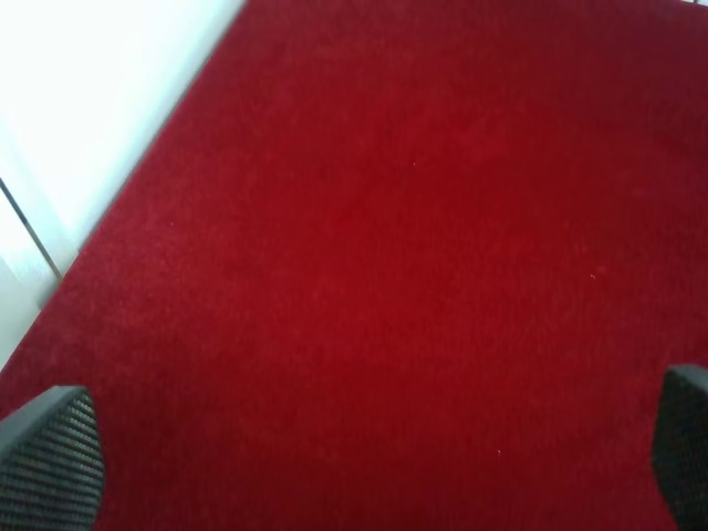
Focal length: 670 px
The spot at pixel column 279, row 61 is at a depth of 51.7 centimetres.
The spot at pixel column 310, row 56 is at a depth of 52.1 centimetres.
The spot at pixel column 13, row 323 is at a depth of 38.3 centimetres.
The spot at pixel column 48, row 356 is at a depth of 37.5 centimetres.
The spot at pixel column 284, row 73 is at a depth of 51.0 centimetres.
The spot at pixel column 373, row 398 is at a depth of 37.5 centimetres.
